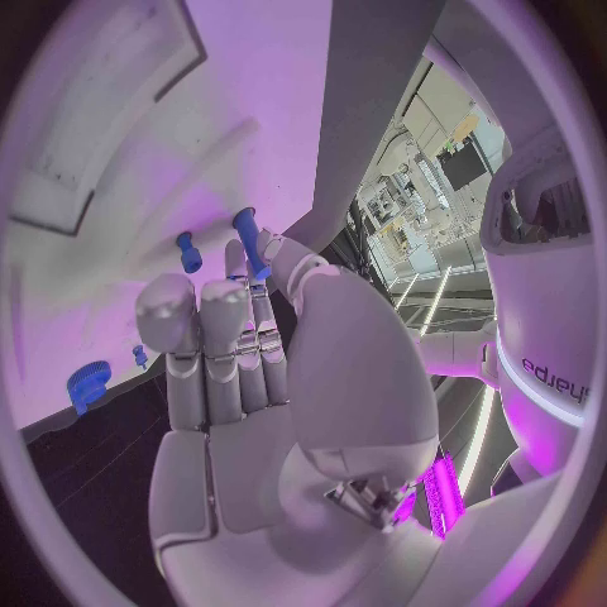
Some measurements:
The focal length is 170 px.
1. Where in the image can you see a blue peg?
[251, 242]
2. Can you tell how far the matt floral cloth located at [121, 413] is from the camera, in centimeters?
I'd need a view that shows the matt floral cloth, and this one doesn't.
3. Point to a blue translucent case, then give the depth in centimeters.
I can't spot any blue translucent case.
